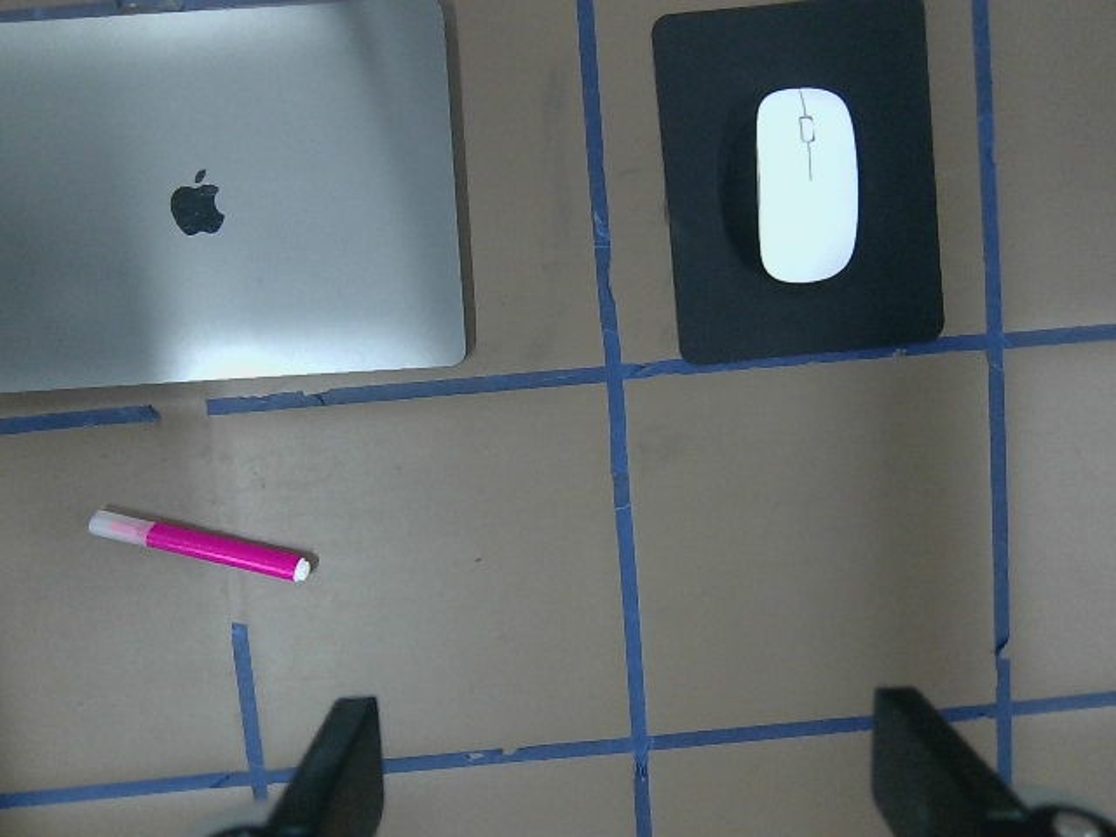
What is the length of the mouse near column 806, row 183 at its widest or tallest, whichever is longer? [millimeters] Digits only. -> 111
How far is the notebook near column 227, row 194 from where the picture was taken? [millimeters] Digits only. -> 479
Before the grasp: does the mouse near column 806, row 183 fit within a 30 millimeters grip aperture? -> No.
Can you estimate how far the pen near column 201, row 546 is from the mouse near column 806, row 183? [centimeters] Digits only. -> 42.0
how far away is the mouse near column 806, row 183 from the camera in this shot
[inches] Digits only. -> 18.5
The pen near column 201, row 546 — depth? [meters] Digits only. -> 0.494
